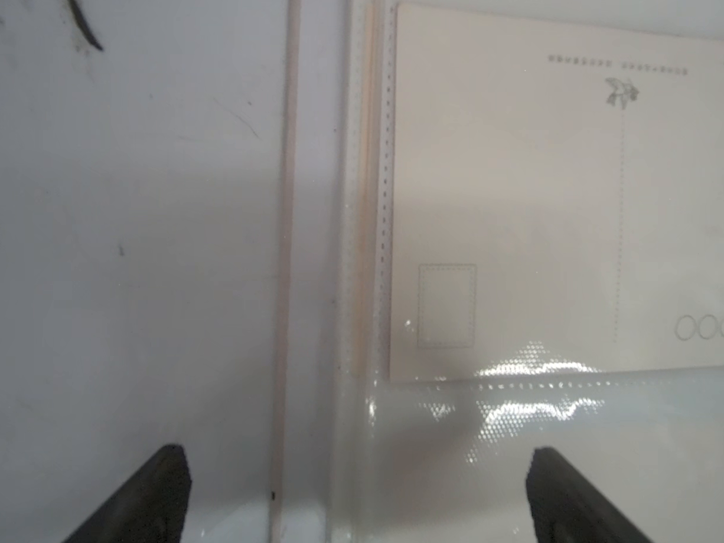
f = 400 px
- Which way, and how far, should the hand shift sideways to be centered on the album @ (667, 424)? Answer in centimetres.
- Right by 9.3 centimetres.
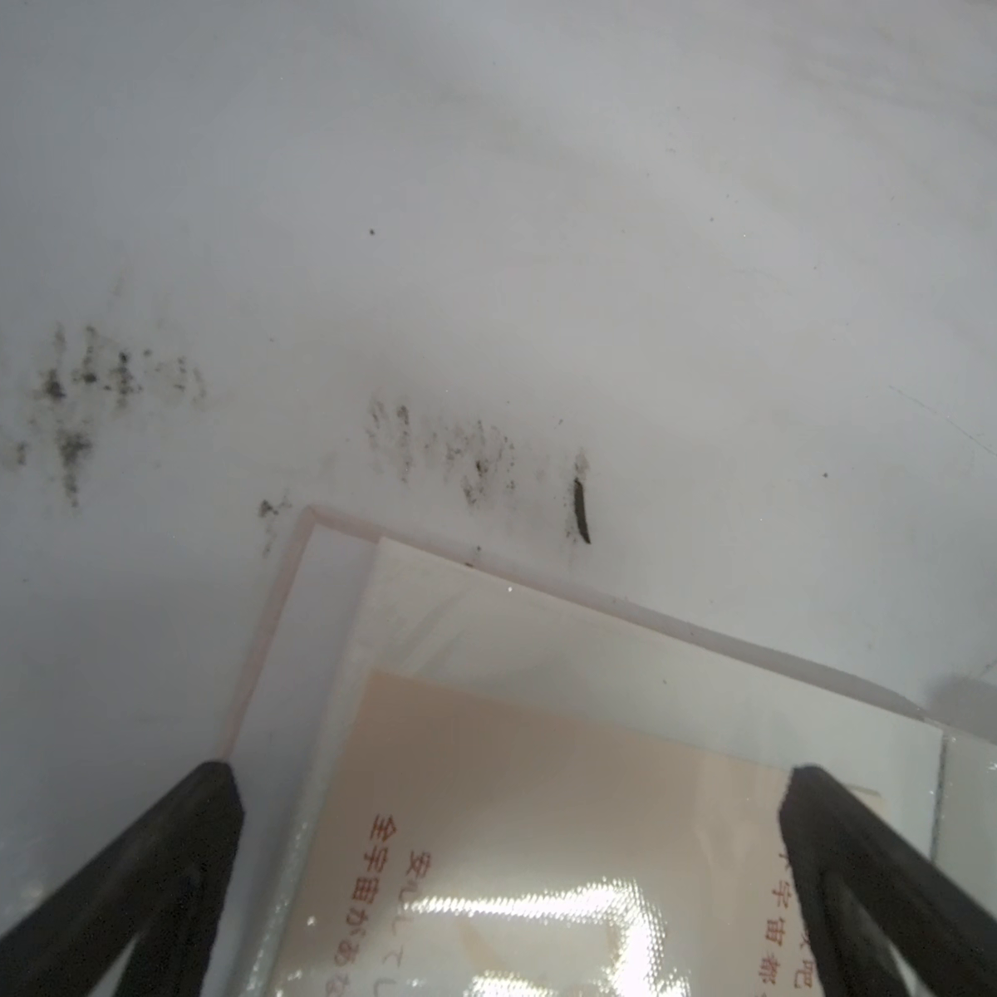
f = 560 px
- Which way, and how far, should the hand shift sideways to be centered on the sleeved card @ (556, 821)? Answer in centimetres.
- Right by 0.7 centimetres.
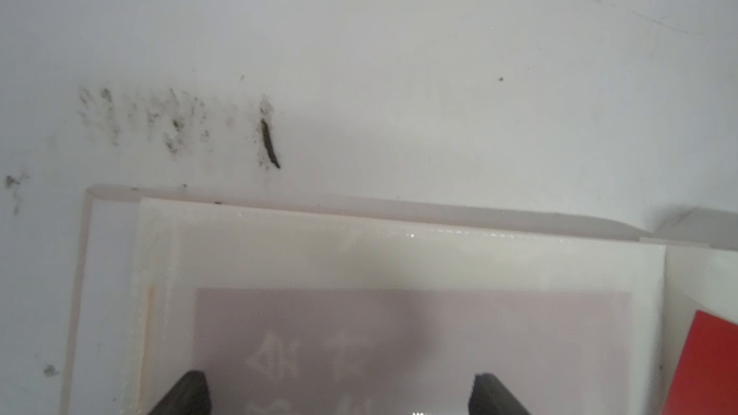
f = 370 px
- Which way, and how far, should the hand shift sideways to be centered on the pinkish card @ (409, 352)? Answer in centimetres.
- Right by 1.9 centimetres.
